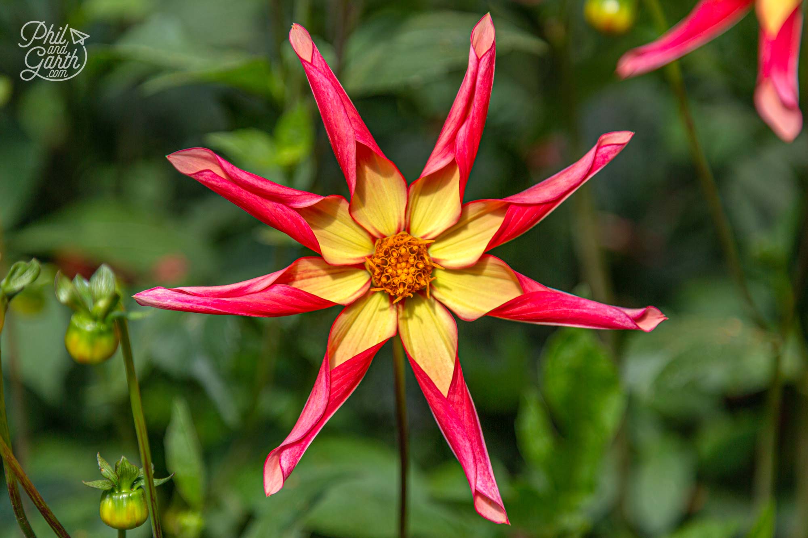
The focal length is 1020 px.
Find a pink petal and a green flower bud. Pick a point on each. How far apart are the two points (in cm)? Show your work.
Pink petal: at (260, 295), depth ≈ 23.1 cm
Green flower bud: at (122, 494), depth ≈ 22.6 cm
Offset across the image ≈ 5.3 cm
Depth offset = 23.1 − 22.6 = 0.5 cm
Straight-line distance = √(offset across the image² + depth offset²) = √(5.3² + 0.5²) = 5.3 cm
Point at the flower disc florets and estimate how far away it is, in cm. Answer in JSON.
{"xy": [400, 266], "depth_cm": 26.2}
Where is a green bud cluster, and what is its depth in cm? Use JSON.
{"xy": [90, 315], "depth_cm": 23.9}
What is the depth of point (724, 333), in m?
0.385
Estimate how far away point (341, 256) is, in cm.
25.9
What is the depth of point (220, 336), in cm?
35.2
